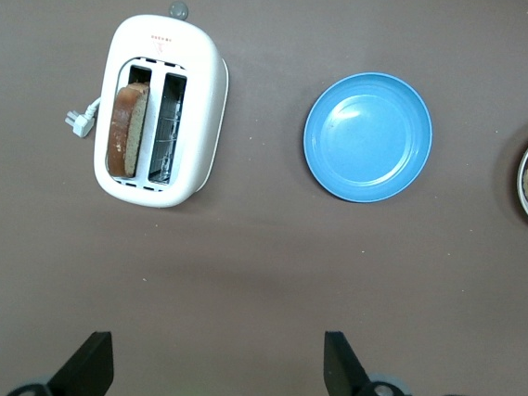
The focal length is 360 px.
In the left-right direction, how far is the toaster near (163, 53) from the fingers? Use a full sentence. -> The left-right offset of the toaster with respect to the end effector is 7.9 cm left.
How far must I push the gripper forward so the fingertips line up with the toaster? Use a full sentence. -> The axial distance from the jaws to the toaster is 25.7 cm.
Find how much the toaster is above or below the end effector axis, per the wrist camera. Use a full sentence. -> In the gripper frame, the vertical correction needed to align with the toaster is 20.9 cm up.
